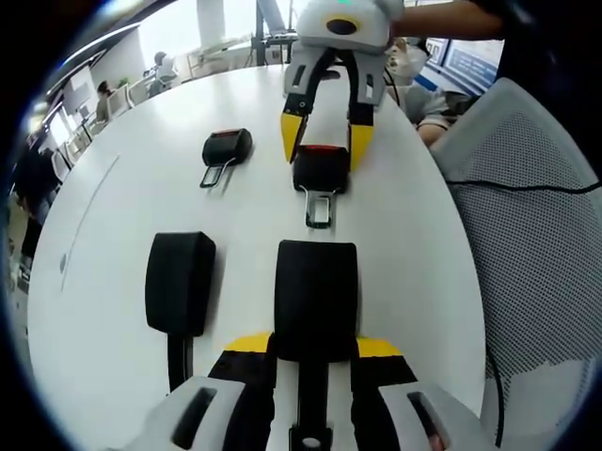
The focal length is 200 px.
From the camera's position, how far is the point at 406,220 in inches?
6.71

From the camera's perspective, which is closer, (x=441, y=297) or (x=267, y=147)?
(x=441, y=297)

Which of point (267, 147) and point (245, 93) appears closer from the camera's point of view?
point (267, 147)

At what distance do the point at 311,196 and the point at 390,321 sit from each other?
121 mm

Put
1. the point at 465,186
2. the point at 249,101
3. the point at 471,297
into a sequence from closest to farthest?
1. the point at 471,297
2. the point at 465,186
3. the point at 249,101

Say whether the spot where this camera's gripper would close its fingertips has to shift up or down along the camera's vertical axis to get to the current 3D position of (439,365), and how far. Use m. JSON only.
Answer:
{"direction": "down", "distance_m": 0.042}

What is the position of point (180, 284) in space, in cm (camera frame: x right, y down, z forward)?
(-8.4, 2.9, 10.9)

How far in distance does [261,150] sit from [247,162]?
2.3 cm

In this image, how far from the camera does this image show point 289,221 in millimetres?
165

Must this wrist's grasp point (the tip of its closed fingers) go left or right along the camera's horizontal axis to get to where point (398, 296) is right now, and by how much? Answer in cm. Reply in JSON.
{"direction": "right", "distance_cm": 6.5}

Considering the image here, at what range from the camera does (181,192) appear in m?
0.180

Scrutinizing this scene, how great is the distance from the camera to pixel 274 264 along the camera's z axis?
5.82 inches

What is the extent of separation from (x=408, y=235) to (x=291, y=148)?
0.138 metres

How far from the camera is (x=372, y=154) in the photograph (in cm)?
21.1

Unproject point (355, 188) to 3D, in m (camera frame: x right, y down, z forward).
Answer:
(0.045, -0.050, 0.185)

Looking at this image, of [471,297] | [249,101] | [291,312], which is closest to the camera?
[291,312]

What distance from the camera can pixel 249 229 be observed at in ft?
0.528

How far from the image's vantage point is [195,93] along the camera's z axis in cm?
34.3

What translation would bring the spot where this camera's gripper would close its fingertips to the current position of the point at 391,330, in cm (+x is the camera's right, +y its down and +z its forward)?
(5.7, 0.7, 1.1)

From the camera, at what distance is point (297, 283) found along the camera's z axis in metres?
0.106

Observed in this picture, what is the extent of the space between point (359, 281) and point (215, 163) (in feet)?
0.607

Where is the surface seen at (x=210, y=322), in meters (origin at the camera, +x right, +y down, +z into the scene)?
(-0.072, 0.060, 0.125)

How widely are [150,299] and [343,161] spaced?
0.193 m

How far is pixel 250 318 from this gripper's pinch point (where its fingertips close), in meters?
0.046

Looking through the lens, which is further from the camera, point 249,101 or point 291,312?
point 249,101

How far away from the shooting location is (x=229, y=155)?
0.604 ft

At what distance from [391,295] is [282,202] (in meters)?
0.120
